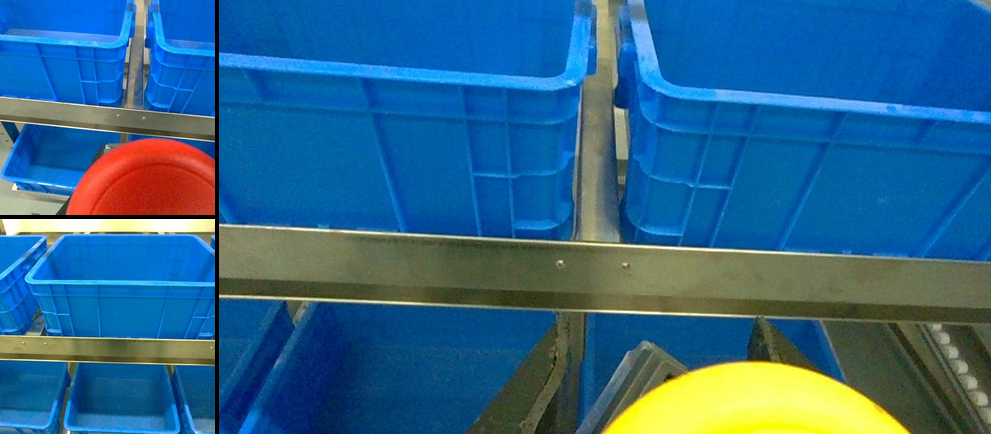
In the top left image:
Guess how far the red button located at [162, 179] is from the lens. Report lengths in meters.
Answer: 0.072 m from the camera.
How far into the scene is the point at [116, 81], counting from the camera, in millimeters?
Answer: 342 mm.
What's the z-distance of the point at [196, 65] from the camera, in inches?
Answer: Approximately 10.9 in.
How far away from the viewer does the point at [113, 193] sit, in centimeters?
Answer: 7.2 cm from the camera.
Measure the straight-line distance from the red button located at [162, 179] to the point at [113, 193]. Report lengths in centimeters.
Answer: roughly 2.1 cm
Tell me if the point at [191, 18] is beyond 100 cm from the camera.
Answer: Nope.
